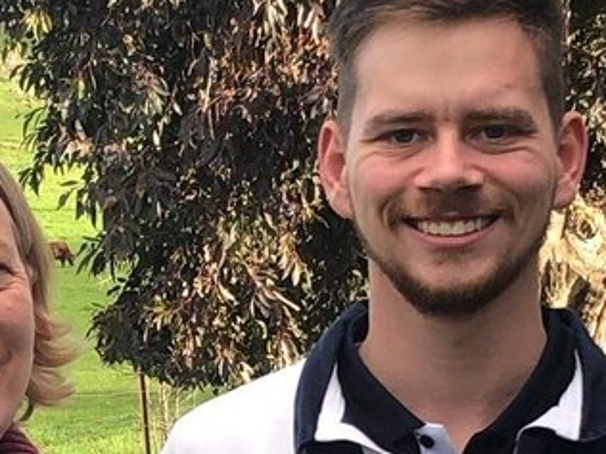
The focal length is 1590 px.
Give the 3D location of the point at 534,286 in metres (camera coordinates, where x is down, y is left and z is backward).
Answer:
(0.08, -0.30, -2.06)

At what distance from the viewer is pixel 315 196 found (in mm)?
9219

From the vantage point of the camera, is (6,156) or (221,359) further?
(6,156)

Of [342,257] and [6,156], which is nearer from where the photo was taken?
[342,257]

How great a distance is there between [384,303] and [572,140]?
331mm

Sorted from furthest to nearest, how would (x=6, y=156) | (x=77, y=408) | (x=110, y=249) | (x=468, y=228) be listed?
(x=6, y=156), (x=77, y=408), (x=110, y=249), (x=468, y=228)

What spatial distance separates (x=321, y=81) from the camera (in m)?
8.46

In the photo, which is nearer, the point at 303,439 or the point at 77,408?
the point at 303,439

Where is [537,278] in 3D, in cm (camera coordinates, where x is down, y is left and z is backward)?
(7, -30, -208)

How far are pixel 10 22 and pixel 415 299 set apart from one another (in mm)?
7584

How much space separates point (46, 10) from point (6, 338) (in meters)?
7.31

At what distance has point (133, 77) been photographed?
8.60 m

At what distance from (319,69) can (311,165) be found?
0.70 m

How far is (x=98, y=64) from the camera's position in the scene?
28.4 ft

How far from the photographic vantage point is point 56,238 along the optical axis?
118ft

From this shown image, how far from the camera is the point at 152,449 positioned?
16.1 metres

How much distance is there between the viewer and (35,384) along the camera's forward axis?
2259 mm

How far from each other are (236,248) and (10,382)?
280 inches

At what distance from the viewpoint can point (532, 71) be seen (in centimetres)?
203

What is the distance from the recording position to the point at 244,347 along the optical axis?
377 inches

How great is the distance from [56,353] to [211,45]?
20.6 feet

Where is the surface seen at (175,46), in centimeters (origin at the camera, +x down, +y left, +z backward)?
(-101, 72, -893)

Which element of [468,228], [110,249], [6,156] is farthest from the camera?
[6,156]
